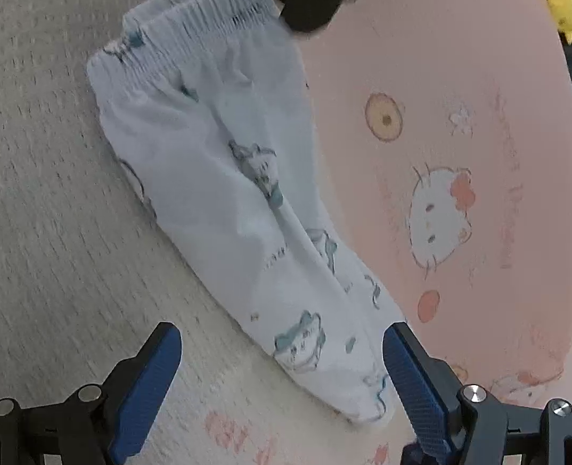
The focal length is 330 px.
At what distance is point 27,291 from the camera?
9.2 centimetres

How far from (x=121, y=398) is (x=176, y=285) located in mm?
92

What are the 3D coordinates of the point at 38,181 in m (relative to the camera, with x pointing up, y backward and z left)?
(0.019, -0.100, 0.096)

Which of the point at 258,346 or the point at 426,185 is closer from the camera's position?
the point at 258,346

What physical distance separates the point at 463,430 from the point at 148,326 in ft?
0.436

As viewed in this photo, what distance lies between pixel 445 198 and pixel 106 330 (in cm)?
48.9

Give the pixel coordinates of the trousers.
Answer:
(243, 166)

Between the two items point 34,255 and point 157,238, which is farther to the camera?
point 157,238

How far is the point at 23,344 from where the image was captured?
0.281ft

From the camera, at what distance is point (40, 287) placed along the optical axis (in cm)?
9.7

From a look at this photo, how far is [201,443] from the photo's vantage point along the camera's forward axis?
14.9 cm

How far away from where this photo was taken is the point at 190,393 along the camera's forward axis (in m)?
0.151

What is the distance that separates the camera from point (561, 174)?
1.375 feet

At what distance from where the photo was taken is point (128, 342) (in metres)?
0.127

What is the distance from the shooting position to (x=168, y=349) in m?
0.101

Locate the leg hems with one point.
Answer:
(365, 401)

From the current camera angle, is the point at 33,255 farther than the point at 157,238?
No

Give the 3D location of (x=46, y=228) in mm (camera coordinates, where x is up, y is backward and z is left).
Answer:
(1, -102, 92)

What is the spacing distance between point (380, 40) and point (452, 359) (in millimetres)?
601
